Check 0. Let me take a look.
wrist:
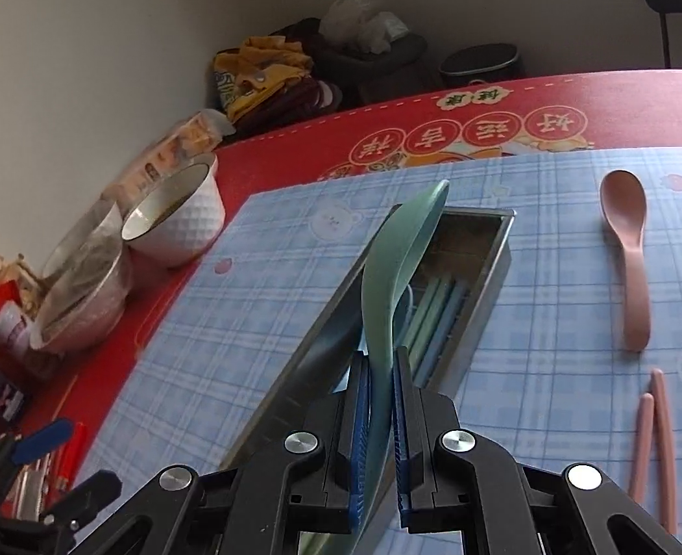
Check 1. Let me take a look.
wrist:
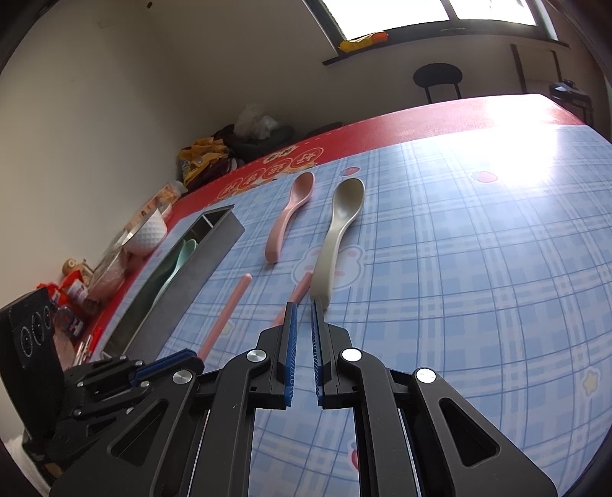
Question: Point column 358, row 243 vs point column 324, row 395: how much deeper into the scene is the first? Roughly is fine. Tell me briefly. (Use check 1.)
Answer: 5 in farther.

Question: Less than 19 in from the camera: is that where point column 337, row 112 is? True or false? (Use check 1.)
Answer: false

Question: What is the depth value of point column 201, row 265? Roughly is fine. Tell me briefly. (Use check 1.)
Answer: 11 in.

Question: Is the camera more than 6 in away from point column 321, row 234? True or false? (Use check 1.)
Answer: true

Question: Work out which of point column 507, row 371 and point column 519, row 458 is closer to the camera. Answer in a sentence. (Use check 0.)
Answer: Point column 519, row 458 sits closer.

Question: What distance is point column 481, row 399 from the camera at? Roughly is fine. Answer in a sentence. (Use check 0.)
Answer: I'd estimate 8 in.

